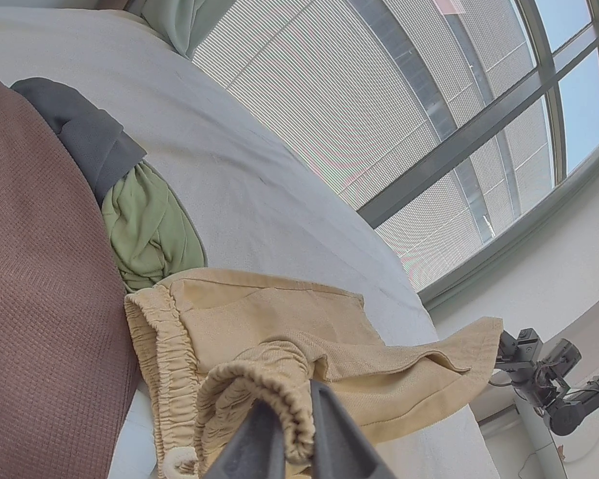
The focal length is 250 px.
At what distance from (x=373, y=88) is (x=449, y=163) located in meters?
0.611

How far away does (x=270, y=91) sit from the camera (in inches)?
41.68

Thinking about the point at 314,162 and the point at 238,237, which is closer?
the point at 238,237

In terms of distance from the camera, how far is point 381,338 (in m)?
0.511

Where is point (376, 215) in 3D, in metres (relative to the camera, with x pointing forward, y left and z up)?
(1.507, -0.473, 0.149)

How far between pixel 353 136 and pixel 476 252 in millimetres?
1405

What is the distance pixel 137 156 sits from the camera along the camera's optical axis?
218 millimetres

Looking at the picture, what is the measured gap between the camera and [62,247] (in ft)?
0.374

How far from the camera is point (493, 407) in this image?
5.305 feet

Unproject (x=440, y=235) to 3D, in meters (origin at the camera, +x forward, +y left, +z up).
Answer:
(1.731, -1.057, 0.043)

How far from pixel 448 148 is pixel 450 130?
0.431 ft

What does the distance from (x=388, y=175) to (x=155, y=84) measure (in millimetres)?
1328

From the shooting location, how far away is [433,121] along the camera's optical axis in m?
1.283

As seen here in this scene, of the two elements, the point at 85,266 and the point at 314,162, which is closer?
the point at 85,266

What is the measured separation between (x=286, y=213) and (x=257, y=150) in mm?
245

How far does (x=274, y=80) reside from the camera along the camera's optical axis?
3.376 feet

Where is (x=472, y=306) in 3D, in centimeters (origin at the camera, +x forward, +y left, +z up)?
(176.1, -142.5, -53.2)

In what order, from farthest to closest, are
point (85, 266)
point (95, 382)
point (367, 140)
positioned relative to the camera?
point (367, 140) > point (85, 266) > point (95, 382)

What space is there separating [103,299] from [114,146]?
138 millimetres

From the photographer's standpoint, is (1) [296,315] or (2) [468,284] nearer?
(1) [296,315]

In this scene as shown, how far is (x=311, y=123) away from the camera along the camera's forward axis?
119.0 cm

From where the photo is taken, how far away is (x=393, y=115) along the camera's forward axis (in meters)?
1.228

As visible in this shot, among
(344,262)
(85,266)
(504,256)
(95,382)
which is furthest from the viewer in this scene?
(504,256)
